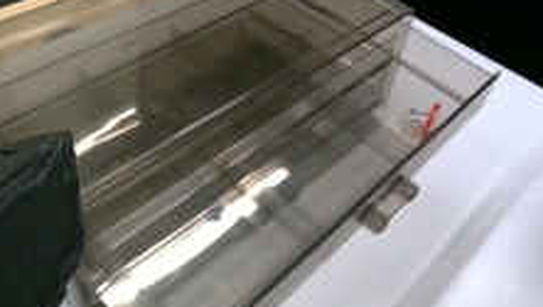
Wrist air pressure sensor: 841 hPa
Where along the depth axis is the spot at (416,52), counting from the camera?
~32.3 centimeters
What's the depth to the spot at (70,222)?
~8.9 centimeters
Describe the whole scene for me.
A see-through, smoky-tinted drawer unit stands on a white surface, with a drawer pulled open. A small item with red and clear or whitish parts lies inside near one corner of the open drawer. A dark object pokes in at the left edge, and bright reflections shine on the plastic.
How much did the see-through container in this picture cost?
I can't tell what it cost from the photo.
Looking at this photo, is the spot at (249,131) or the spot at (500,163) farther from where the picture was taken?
The spot at (500,163)
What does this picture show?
It shows a transparent, tinted drawer unit on a white surface, with an open drawer holding a small, partly red item.
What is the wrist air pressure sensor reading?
The wrist air pressure sensor reads 841 hPa.
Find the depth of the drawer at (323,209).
~32.8 centimeters
